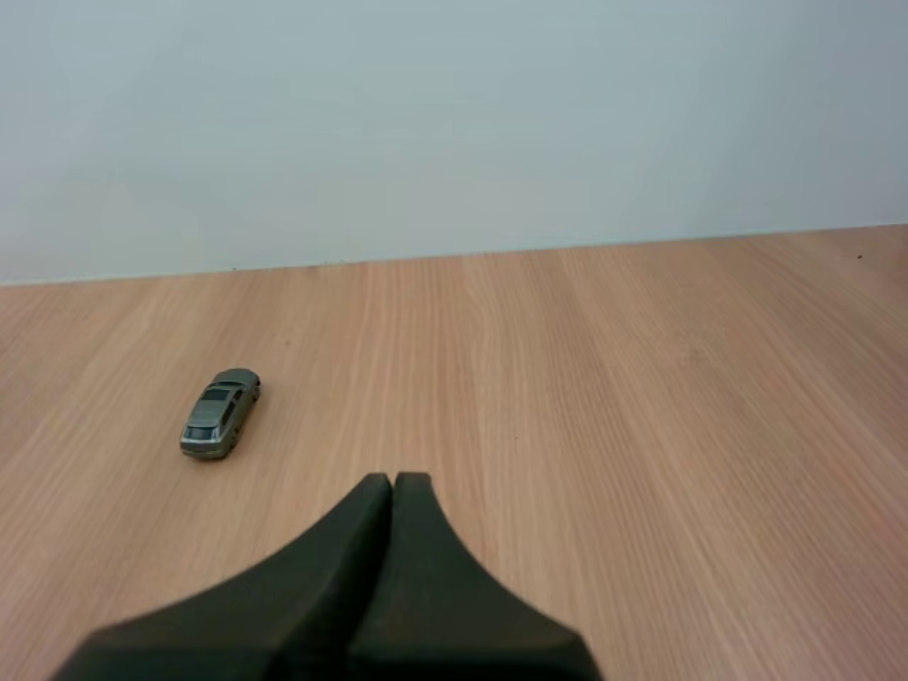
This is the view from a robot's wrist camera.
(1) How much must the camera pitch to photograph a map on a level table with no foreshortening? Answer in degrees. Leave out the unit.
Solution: 55
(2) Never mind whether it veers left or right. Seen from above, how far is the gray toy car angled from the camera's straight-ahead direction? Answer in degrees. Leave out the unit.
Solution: 6
